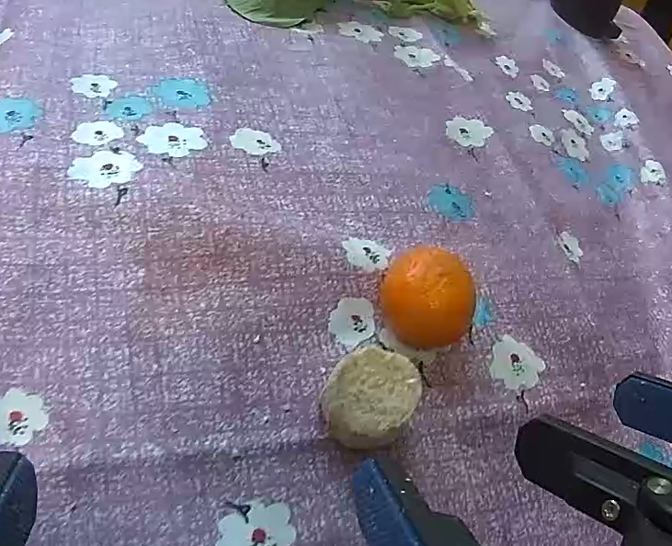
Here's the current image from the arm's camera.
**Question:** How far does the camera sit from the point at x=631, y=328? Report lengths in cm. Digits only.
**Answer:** 24.8

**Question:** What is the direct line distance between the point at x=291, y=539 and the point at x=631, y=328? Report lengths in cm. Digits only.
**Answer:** 19.2

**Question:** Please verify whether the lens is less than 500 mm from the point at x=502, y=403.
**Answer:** yep

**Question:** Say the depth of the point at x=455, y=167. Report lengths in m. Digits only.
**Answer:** 0.269

